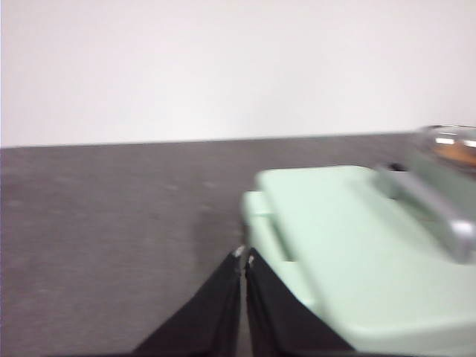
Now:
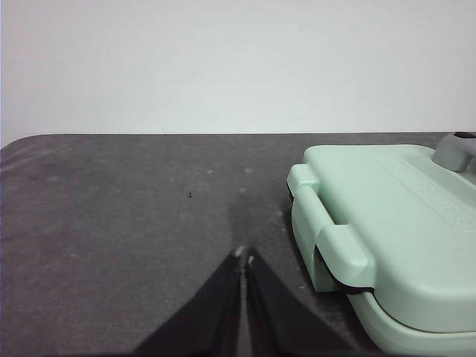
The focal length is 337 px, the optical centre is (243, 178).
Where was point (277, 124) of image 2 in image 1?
[236, 131]
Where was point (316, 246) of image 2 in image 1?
hidden
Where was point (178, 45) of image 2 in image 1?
[135, 57]
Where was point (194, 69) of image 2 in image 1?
[152, 80]
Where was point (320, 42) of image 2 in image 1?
[275, 54]
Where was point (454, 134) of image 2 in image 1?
[388, 166]
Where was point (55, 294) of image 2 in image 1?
[30, 335]
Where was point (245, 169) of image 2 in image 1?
[206, 184]
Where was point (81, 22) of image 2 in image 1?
[31, 34]
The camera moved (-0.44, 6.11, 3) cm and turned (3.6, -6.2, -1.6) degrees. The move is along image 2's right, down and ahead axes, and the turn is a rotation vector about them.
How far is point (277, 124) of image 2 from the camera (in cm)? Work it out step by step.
Same point in image 1: (236, 131)
Lens distortion: small
With the camera's turn undone = (236, 131) rotated by (-3.6, 6.2, 1.6) degrees = (273, 153)
Parallax in y = 153 − 124 = 29 px
Pixels from centre = 153 − 178 = -25 px
Depth = (focal length × move down − pixels from centre × move ahead) / parallax = (337 × 6.11 − (-25) × 3) / 29 = (2059.07 − (-75)) / 29 = 2134.07 / 29 = 73.6 cm
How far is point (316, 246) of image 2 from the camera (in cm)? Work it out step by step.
Same point in image 1: hidden, so can't triangulate
Estimated depth ≈ 28.0 cm
